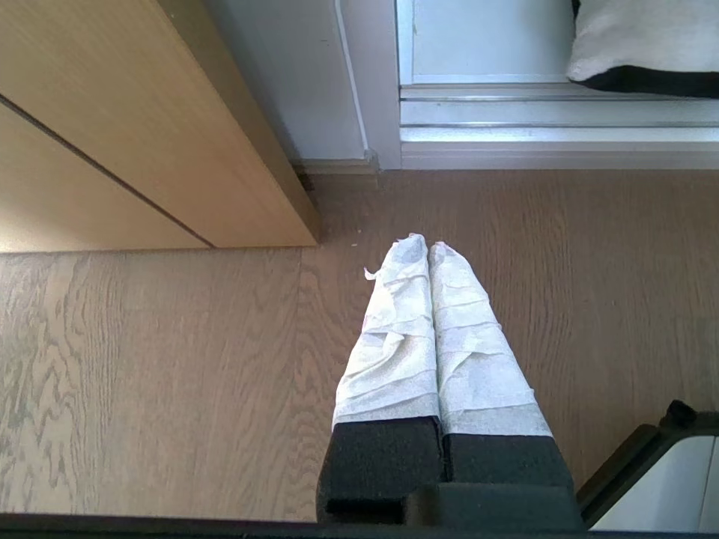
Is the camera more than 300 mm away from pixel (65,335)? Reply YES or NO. YES.
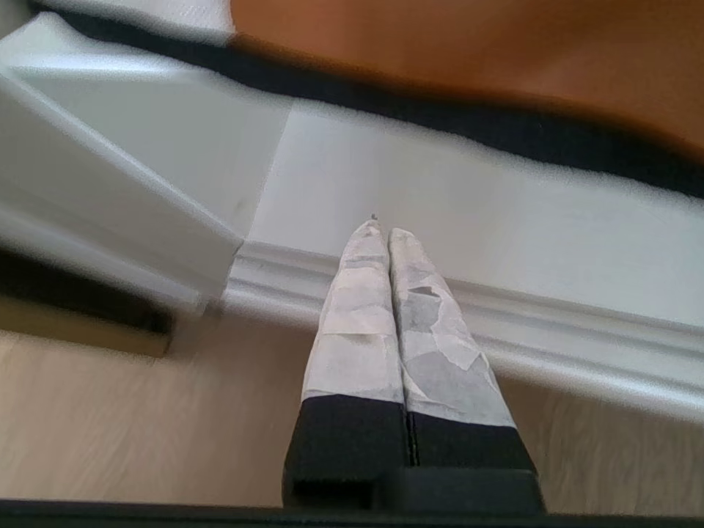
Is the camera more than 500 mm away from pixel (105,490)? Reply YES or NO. YES.
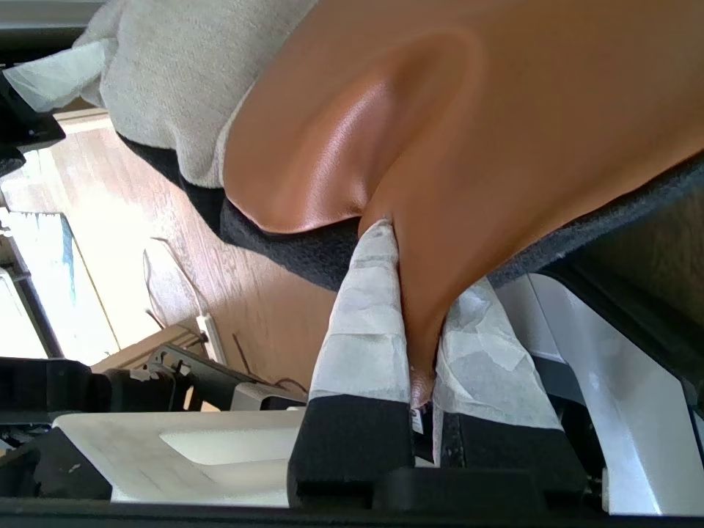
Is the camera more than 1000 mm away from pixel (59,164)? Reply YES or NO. YES.
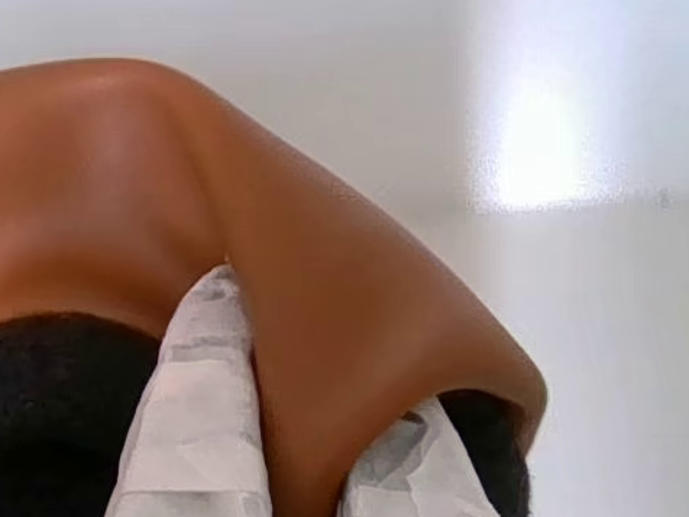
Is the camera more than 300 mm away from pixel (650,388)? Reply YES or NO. YES.
